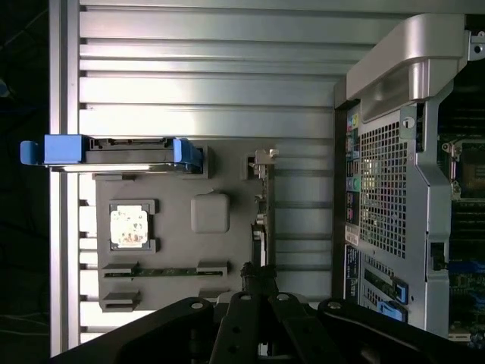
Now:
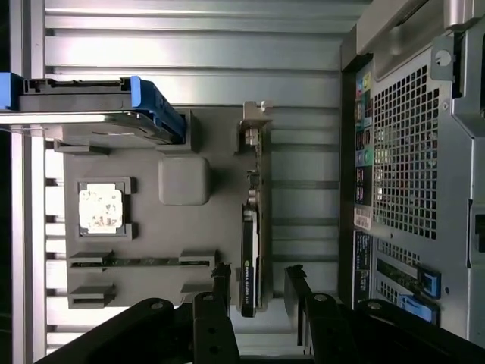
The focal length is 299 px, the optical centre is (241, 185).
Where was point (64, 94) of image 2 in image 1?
[120, 150]
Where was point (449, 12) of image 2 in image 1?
[413, 89]
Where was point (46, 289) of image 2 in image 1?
[80, 295]
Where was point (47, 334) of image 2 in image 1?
[80, 333]
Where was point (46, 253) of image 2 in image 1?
[79, 264]
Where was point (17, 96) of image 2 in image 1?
[85, 152]
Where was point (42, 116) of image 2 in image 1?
[102, 166]
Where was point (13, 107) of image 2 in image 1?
[82, 160]
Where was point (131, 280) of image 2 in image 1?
[154, 287]
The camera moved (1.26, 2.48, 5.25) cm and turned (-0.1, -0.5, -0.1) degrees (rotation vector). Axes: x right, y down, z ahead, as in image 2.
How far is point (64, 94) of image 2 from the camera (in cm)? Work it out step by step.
Match in image 1: (120, 150)
Lens distortion: small
Without the rotation = (120, 150) rotated by (0.1, 0.5, 0.1) degrees = (123, 149)
Disparity in x = 123 − 64 = 59 px
Pixels from centre = 123 − 241 = -118 px
Depth = (focal length × move right − pixels from centre × move ahead) ÷ disparity = (299 × 1.26 − (-118) × 5.25) ÷ 59 = (376.74 − (-619.5)) ÷ 59 = 996.24 ÷ 59 = 16.9 cm
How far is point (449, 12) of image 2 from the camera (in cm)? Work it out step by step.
Match in image 1: (413, 89)
Lens distortion: small
Without the rotation = (413, 89) rotated by (0.1, 0.5, 0.1) degrees = (417, 88)
Disparity in y = 88 − 12 = 76 px
Pixels from centre = 88 − 185 = -97 px
Depth = (focal length × move down − pixels from centre × move ahead) ÷ disparity = (299 × 2.48 − (-97) × 5.25) ÷ 76 = (741.52 − (-509.25)) ÷ 76 = 1250.77 ÷ 76 = 16.5 cm
